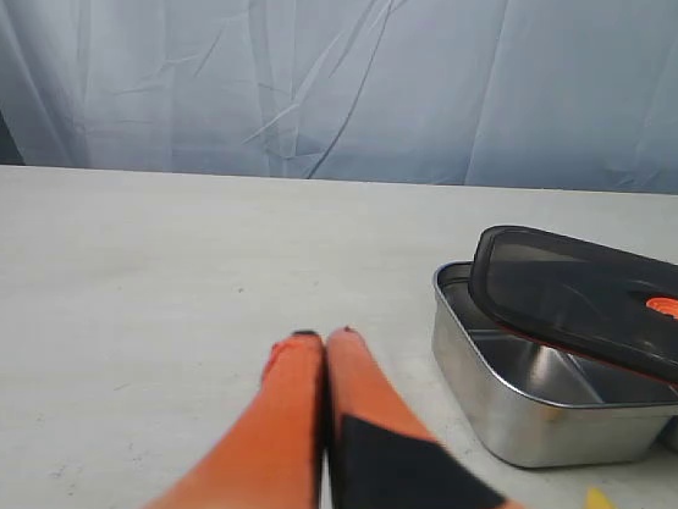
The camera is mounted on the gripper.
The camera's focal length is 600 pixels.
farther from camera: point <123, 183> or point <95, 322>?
point <123, 183>
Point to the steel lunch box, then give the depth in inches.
<514, 420>, 13.7 inches
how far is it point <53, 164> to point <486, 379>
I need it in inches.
roughly 23.2 inches
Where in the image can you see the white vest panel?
no white vest panel in view
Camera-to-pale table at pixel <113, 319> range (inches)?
roughly 17.5 inches
